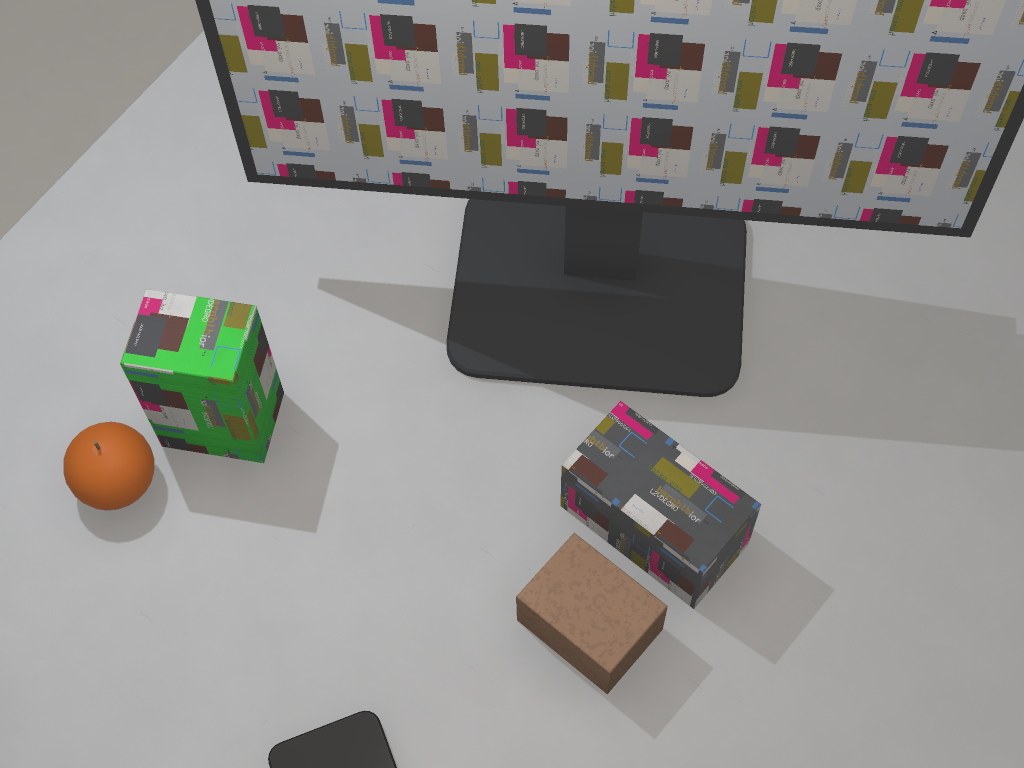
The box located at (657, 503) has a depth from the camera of 103.1 centimetres.
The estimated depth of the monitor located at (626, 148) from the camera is 102.0 centimetres.
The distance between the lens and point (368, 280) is 119.9 centimetres.
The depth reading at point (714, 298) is 117.5 centimetres.
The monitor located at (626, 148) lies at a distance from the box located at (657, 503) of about 23.5 centimetres.
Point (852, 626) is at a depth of 106.4 centimetres.
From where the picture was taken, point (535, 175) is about 105.8 centimetres away.
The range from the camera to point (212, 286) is 119.9 centimetres.
